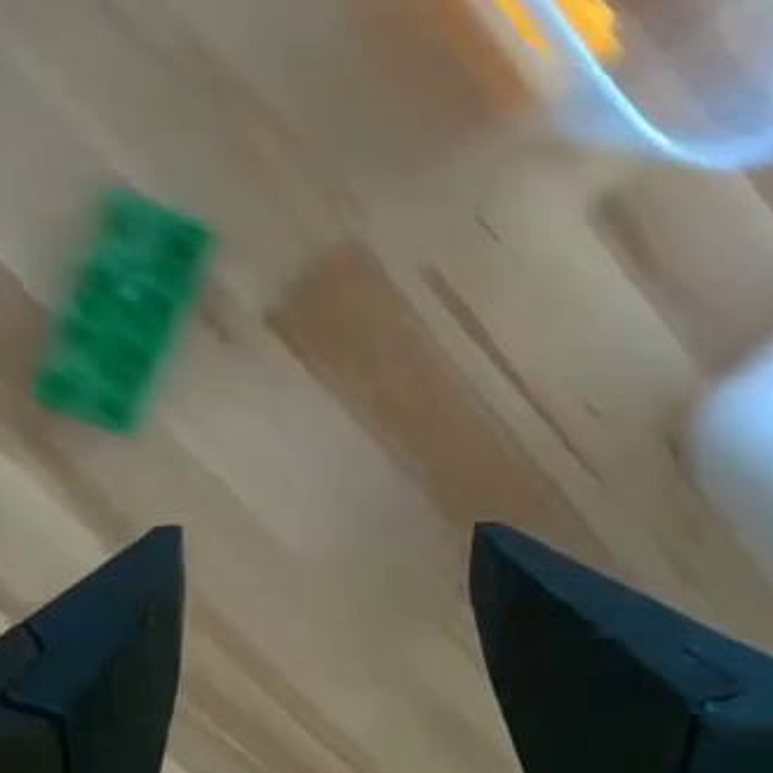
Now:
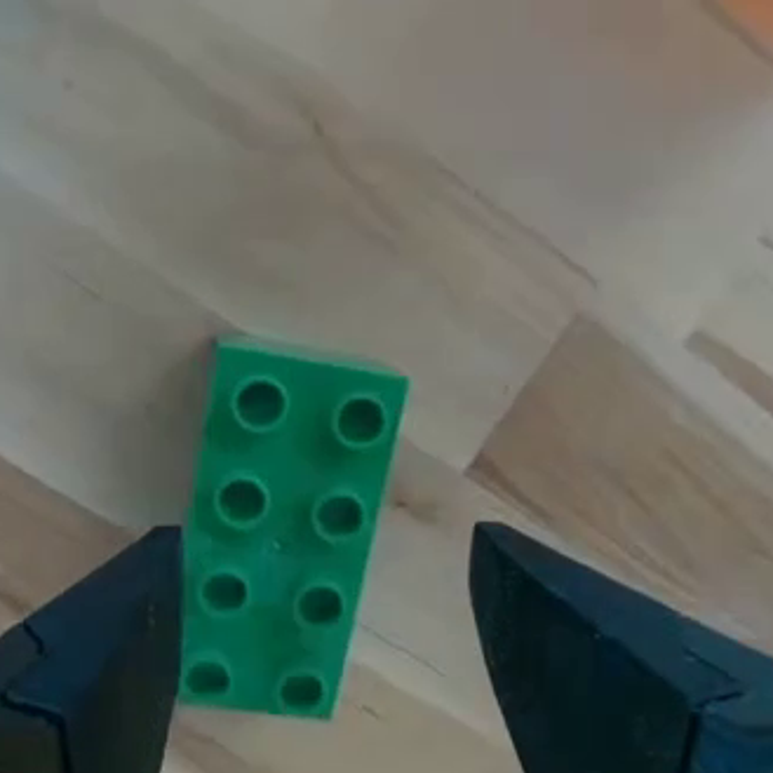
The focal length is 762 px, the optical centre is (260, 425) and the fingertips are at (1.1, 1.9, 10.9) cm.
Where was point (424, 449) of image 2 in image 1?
[231, 292]
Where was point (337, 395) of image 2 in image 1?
[164, 225]
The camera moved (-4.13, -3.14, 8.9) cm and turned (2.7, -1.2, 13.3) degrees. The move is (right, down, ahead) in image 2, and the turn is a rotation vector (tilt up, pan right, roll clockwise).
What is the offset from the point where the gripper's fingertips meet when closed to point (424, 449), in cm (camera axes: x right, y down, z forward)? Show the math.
Same point in image 1: (231, 292)
Lens distortion: small
With the camera's turn undone = (231, 292) rotated by (-2.7, 1.2, -13.3) degrees = (222, 337)
Shift in x = 222 − 424 = -202 px
Pixels from centre = 222 − 260 = -38 px
Depth = (focal length × move right − pixels from centre × move ahead) / shift = (762 × (-4.13) − (-38) × 8.9) / (-202) = (-3147.06 − (-338.2)) / (-202) = -2808.86 / (-202) = 13.9 cm
Right of the camera = (x − centre x) × depth / focal length = (424 − 260) × 13.9 / 762 = 3.0 cm
Down from the camera = (y − centre y) × depth / focal length = (449 − 425) × 13.9 / 762 = 0.4 cm
From the fingertips = (right, down, depth) − fingertips = (3.0, 0.4, 13.9) − (1.1, 1.9, 10.9) = (1.9, -1.5, 3.0) cm
Between the fingers? no
